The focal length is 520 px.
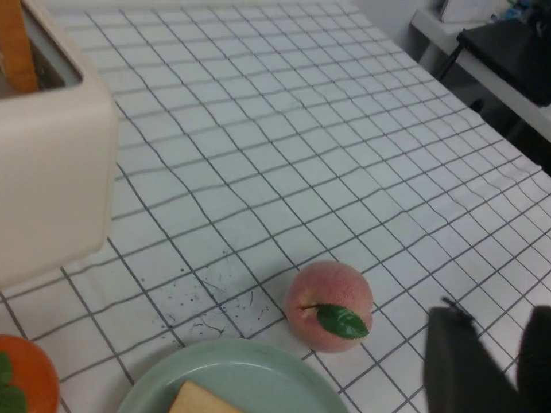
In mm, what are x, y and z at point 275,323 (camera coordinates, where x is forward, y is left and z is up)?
(460, 0, -105)

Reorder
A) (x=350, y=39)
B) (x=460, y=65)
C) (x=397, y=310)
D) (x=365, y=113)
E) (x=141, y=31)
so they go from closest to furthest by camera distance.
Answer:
(x=397, y=310)
(x=141, y=31)
(x=365, y=113)
(x=350, y=39)
(x=460, y=65)

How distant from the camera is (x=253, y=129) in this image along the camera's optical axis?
641 mm

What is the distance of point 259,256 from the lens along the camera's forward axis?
1.667 feet

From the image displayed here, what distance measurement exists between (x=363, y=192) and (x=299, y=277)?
226 mm

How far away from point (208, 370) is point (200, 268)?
101mm

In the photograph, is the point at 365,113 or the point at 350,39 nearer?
the point at 365,113

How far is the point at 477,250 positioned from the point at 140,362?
1.398ft

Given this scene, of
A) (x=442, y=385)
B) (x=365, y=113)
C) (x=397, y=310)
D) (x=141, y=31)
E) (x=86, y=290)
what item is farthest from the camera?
(x=365, y=113)

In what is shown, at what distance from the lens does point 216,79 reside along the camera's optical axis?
2.249 ft

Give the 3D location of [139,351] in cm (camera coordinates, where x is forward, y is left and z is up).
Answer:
(40.3, 10.4, -11.2)

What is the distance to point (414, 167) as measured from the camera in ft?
2.329

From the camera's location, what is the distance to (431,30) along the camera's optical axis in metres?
1.198

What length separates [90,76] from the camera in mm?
335

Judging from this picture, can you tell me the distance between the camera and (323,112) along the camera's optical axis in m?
0.724

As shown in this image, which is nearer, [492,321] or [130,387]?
[130,387]

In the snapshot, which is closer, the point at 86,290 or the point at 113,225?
the point at 86,290

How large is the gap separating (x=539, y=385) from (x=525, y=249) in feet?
2.057

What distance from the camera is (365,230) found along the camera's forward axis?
586 millimetres

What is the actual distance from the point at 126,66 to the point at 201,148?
0.151 meters

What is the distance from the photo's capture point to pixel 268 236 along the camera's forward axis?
0.529 m

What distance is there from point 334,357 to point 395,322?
0.086 metres

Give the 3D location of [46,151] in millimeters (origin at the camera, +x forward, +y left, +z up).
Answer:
(315, 136, 33)
